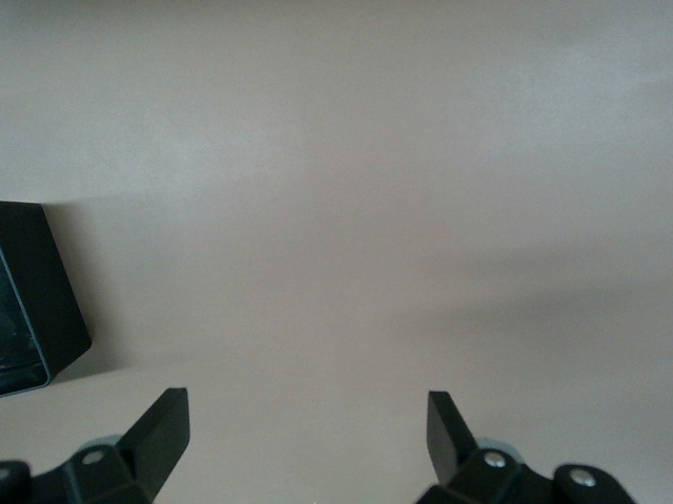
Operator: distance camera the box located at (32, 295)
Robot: 502 mm
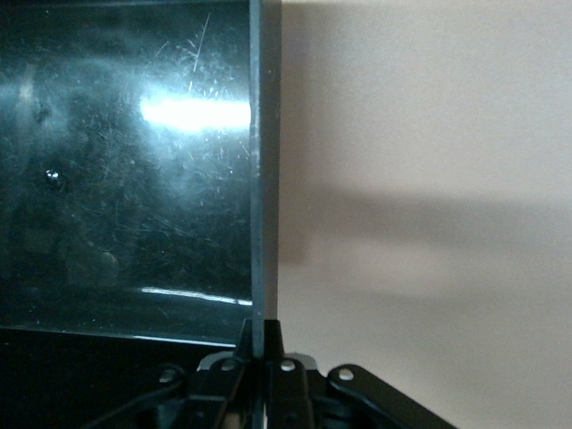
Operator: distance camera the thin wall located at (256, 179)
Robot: 120 mm
